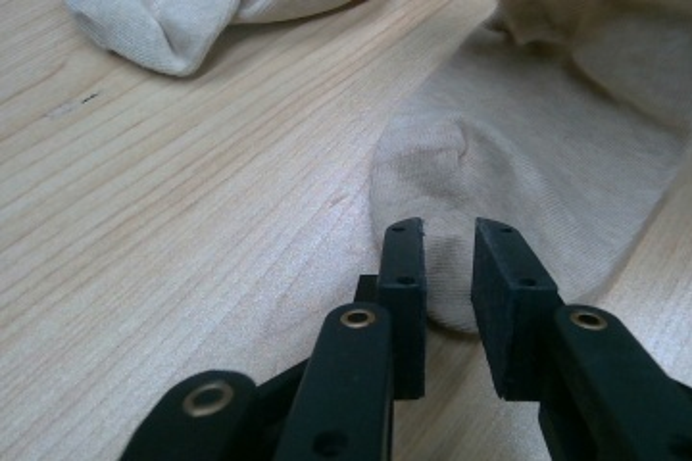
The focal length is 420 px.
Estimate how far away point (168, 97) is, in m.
0.143
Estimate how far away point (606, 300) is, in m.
0.114
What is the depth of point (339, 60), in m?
0.153
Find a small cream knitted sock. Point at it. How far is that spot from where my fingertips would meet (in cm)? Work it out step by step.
Where the fingertips would meet: at (443, 258), depth ~ 11.4 cm
Small cream knitted sock: at (533, 141), depth ~ 13.5 cm
Ahead = object depth - fingertip depth = 13.5 - 11.4 = 2.1 cm
Right of the fingertips ~ 3.1 cm
Down from the fingertips ~ -3.7 cm
Distance = sqrt(ahead**2 + right**2 + down**2) = sqrt(2.1**2 + 3.1**2 + (-3.7)**2) = 5.3 cm
